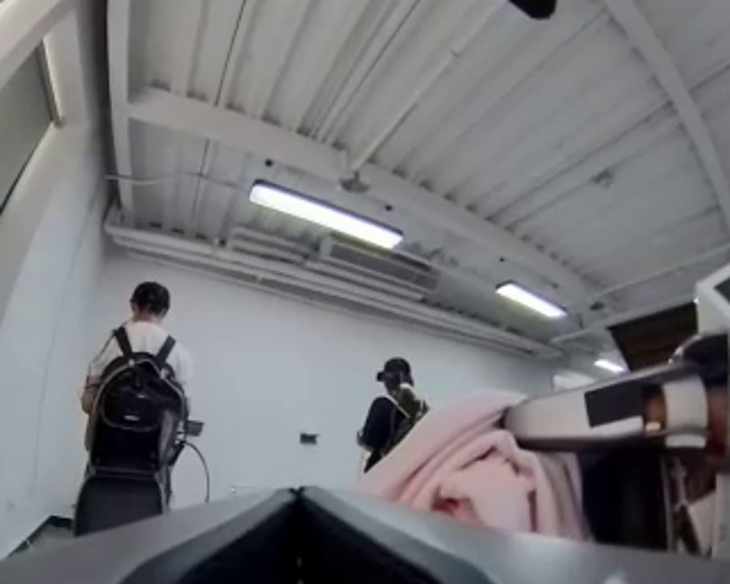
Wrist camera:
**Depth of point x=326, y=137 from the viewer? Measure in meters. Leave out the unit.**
2.061

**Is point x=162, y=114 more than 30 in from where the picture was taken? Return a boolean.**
true

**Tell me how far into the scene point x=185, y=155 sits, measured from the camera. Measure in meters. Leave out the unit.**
2.079

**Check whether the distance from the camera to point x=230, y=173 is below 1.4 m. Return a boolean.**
false

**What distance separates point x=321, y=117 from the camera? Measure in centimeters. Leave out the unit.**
192.9

